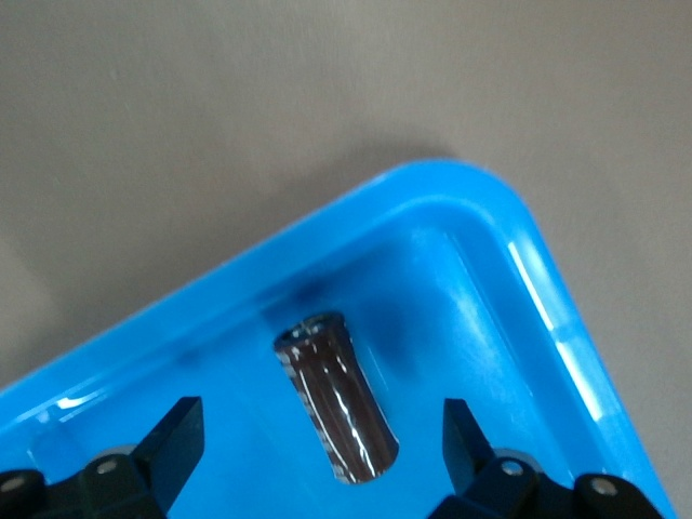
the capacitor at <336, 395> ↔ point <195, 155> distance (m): 0.108
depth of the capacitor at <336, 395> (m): 0.153
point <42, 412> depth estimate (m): 0.153
